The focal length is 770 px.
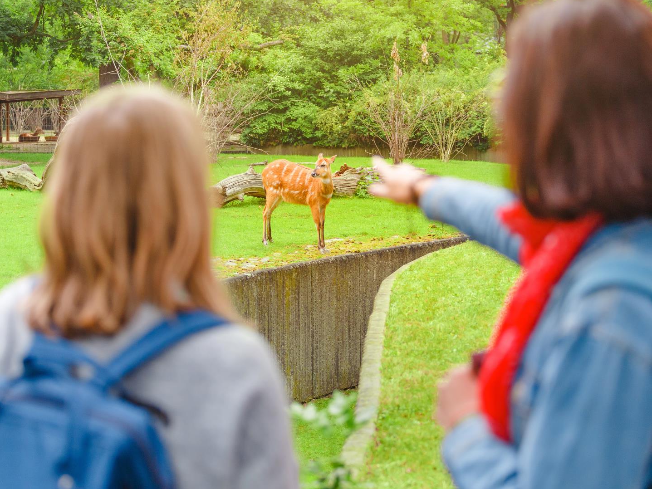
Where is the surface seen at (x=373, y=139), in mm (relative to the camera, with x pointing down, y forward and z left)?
(-3176, 23310, -1449)

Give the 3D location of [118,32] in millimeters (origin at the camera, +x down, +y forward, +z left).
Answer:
(-5411, 19899, 5305)

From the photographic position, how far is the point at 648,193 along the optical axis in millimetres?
974

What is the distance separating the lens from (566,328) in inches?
36.7

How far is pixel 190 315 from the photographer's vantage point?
111 centimetres

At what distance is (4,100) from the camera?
22.9 m

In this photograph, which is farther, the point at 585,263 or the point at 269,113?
the point at 269,113

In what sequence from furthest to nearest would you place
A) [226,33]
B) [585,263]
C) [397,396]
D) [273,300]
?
[226,33] > [273,300] > [397,396] > [585,263]

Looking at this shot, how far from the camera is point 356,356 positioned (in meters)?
9.72

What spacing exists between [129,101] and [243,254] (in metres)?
8.62

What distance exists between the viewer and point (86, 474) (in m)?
0.99

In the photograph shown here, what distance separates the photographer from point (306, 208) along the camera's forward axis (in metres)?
14.0

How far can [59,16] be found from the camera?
22627mm

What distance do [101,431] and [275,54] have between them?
22.4 metres

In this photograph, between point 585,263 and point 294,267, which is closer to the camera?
point 585,263

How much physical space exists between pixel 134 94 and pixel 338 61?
23699 mm

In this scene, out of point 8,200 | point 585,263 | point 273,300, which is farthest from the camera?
point 8,200

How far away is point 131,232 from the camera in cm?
114

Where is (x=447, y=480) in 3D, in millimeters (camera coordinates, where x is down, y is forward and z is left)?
(1160, 3760, -598)

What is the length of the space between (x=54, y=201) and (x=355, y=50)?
77.3ft

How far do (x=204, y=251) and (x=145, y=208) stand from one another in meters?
0.11

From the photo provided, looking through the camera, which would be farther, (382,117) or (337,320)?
(382,117)

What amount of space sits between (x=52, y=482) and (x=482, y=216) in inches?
35.4
